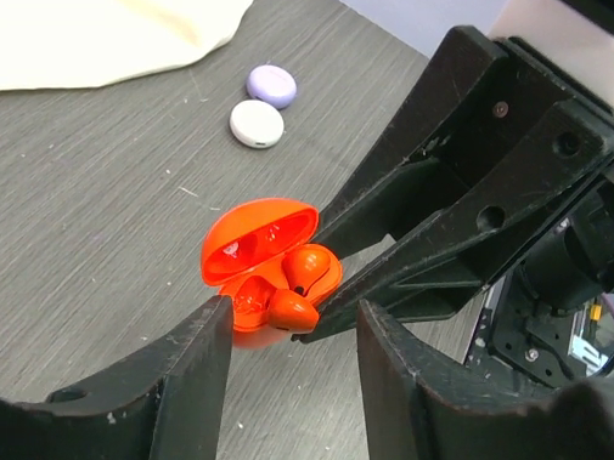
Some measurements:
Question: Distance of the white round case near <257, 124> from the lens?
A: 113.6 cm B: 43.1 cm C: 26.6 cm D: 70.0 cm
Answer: B

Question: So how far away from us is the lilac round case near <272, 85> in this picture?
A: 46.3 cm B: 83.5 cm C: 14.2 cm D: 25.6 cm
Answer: A

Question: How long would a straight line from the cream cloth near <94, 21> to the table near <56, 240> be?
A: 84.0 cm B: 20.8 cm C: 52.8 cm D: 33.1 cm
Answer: B

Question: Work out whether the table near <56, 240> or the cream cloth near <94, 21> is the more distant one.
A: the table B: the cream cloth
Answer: B

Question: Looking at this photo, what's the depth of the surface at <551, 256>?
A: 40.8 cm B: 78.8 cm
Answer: A

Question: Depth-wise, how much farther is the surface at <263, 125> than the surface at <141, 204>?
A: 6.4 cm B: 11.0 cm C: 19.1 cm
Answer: A

